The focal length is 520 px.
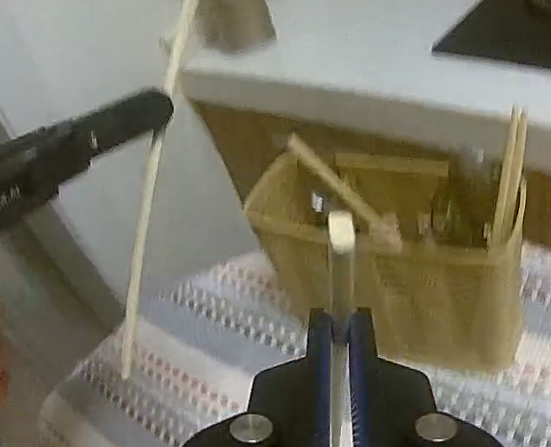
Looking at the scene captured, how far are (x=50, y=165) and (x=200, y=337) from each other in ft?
1.069

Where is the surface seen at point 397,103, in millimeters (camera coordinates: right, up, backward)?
(113, 112, -468)

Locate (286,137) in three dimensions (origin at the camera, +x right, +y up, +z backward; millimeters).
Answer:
(13, 105, -632)

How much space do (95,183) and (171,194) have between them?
5.08 inches

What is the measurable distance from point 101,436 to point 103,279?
0.923 feet

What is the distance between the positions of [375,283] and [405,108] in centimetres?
21.0

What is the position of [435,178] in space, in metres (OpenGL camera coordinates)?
(0.105, 0.029, -0.330)

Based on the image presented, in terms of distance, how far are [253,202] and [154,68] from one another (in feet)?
1.208

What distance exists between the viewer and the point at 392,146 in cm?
51.5

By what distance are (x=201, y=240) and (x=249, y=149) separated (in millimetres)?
171

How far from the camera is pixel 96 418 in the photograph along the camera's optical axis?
17.48 inches

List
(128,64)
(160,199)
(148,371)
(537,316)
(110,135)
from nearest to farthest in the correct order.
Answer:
1. (110,135)
2. (537,316)
3. (148,371)
4. (128,64)
5. (160,199)

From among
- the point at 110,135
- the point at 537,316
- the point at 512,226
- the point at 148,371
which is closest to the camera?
the point at 110,135

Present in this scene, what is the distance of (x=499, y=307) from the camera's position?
294 mm

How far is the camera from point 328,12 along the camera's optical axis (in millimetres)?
669

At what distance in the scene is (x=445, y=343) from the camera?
344 millimetres

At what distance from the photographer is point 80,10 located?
21.46 inches

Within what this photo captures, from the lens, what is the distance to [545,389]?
32.3 centimetres

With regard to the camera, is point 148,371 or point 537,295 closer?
point 537,295

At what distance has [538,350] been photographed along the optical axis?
345 mm

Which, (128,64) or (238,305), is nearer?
(238,305)

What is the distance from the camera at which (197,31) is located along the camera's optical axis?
26.34 inches

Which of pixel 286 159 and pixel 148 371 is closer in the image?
pixel 286 159
